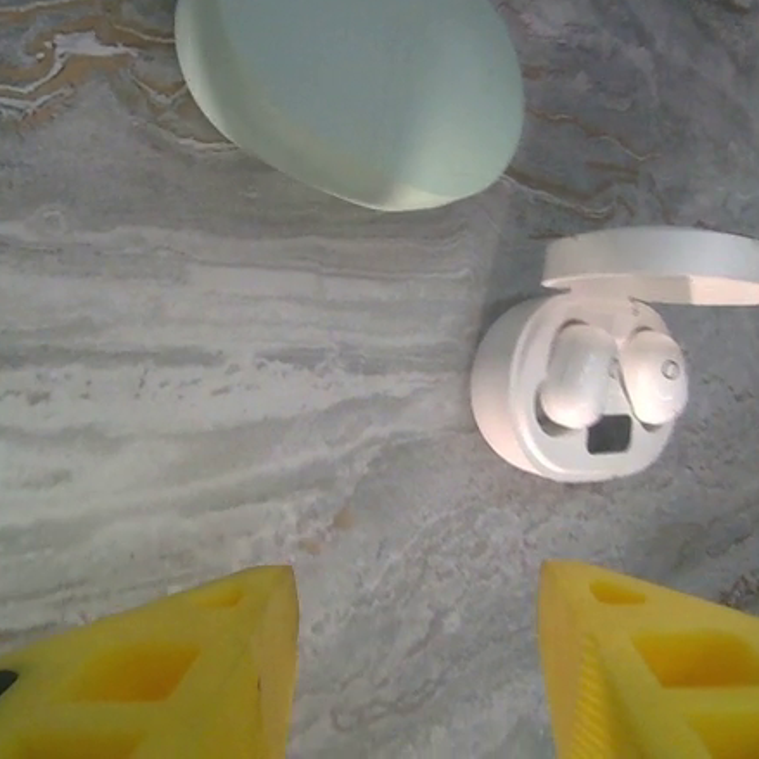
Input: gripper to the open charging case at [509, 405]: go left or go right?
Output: Right
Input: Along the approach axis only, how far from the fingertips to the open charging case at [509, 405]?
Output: 4.7 cm
